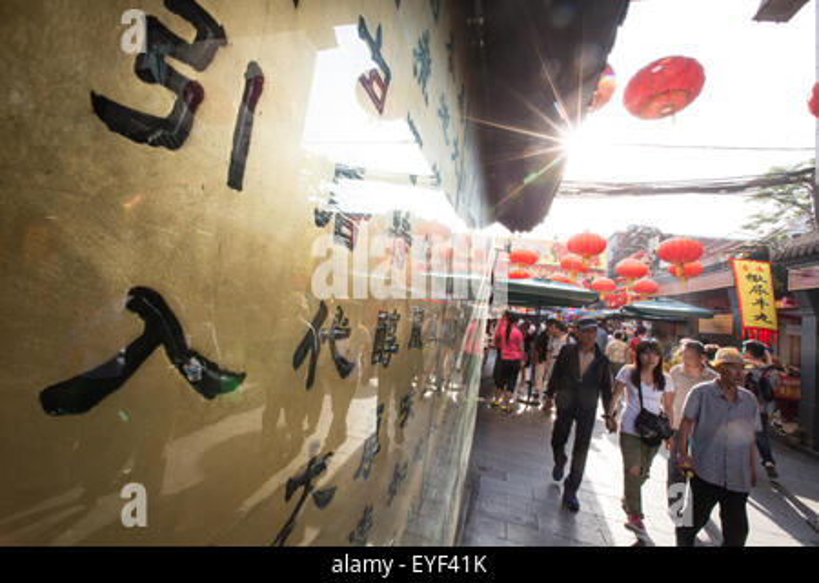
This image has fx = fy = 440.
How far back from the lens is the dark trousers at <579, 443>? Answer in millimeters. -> 3939mm or so.
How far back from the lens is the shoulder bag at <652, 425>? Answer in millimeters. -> 3508mm or so.
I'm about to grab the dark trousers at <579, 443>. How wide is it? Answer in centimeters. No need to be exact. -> About 34cm, judging by the image.
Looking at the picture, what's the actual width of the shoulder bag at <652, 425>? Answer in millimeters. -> I'd say 253mm.
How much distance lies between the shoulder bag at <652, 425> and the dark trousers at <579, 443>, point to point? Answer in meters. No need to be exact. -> Roughly 0.66m in a straight line.
